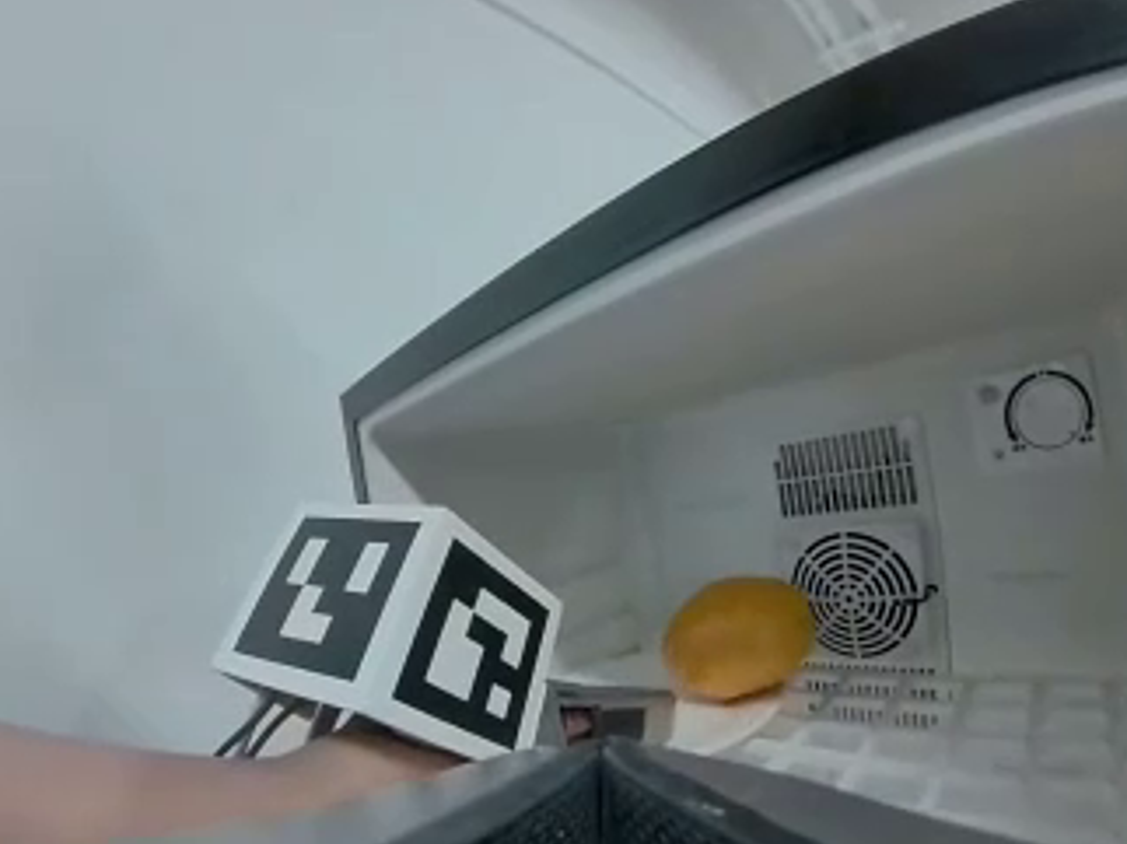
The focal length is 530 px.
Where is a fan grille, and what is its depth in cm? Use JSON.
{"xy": [866, 593], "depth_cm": 28.3}
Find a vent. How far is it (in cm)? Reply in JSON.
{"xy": [859, 471], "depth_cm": 29.2}
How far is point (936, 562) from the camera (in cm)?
26.2
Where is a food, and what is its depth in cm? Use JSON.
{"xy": [740, 639], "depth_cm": 25.6}
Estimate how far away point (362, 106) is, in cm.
59.8
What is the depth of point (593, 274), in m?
0.145
